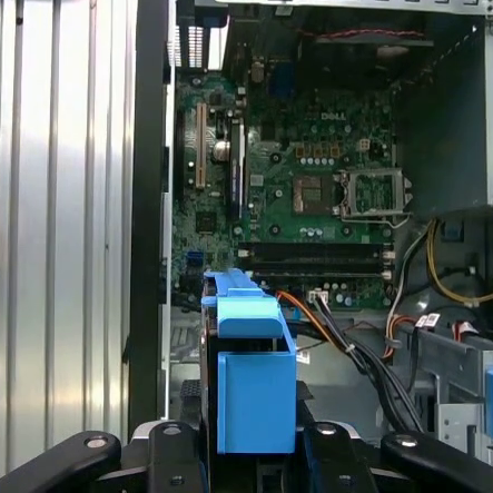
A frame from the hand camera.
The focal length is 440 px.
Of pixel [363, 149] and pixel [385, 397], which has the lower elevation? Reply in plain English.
Of pixel [363, 149] and pixel [385, 397], pixel [363, 149] is lower.

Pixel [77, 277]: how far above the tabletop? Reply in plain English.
Measured up from the tabletop, pixel [77, 277] is at 0.00 m.

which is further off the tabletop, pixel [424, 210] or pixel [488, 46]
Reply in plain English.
Of pixel [424, 210] and pixel [488, 46], pixel [488, 46] is higher.

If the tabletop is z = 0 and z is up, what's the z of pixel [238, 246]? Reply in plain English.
Pixel [238, 246] is 0.04 m above the tabletop.

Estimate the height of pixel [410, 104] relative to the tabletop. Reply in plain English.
Pixel [410, 104] is 0.05 m above the tabletop.

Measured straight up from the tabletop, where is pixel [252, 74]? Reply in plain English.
Measured up from the tabletop, pixel [252, 74] is at 0.04 m.

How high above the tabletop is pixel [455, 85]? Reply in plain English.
Pixel [455, 85] is 0.12 m above the tabletop.

